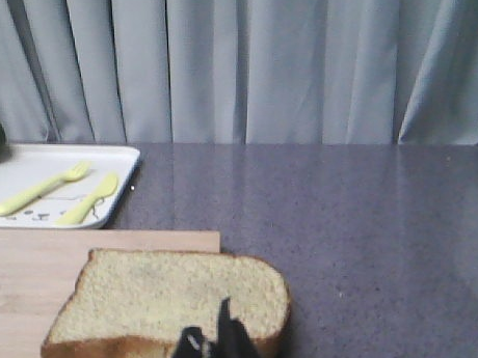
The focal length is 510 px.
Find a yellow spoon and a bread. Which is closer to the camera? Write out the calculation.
Yellow spoon: at (73, 217), depth ≈ 50.6 cm
Bread: at (128, 310), depth ≈ 31.3 cm
Comparison: 31.3 < 50.6
Answer: bread
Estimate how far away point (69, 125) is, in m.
0.787
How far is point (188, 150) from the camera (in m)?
0.751
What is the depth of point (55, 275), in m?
0.387
